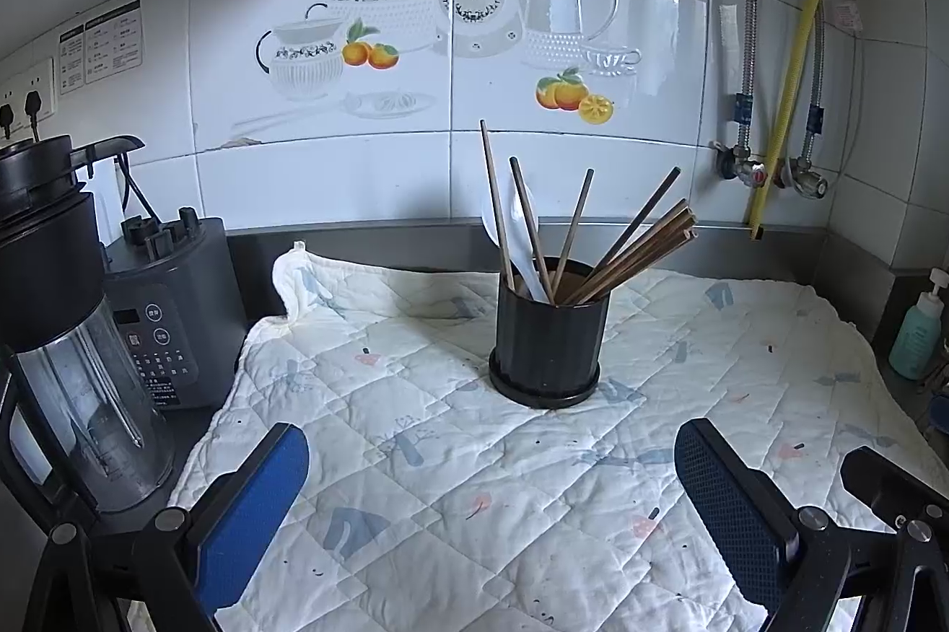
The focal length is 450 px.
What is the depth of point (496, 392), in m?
0.431
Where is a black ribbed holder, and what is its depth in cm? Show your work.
Location: (543, 364)
Edges: (496, 339), (598, 351)
Span in pixels = sqrt((598 - 496)^2 + (351 - 339)^2) = 103 px
Real span: about 9.6 cm
Depth = focal length * real span / span in pixels = 450 * 9.6 / 103 = 41.9 cm
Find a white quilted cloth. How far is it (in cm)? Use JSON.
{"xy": [474, 560], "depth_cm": 26.5}
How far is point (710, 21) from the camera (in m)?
0.458
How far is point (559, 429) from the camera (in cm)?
38.5
